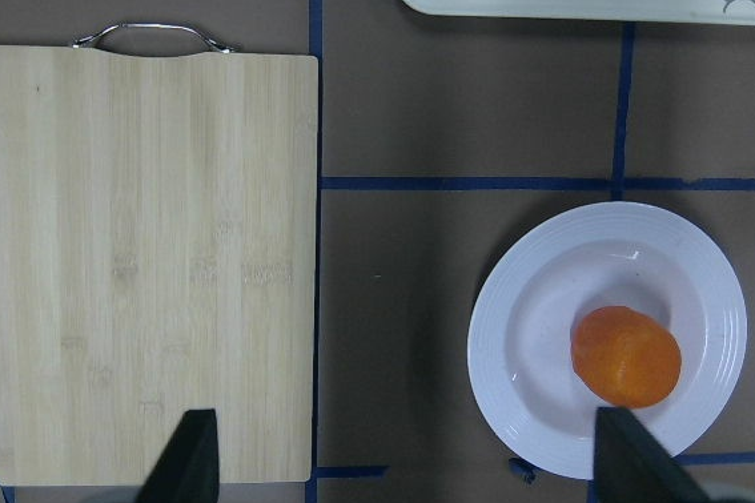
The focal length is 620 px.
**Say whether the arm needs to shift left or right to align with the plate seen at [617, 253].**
Right

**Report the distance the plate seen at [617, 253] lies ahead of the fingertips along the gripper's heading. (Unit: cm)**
~32.4 centimeters

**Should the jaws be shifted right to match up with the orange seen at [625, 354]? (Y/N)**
Y

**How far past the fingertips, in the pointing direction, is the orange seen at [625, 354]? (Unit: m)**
~0.273 meters

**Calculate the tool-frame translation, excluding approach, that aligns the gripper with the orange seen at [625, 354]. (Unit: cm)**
Right: 17.9 centimeters, then down: 8.1 centimeters

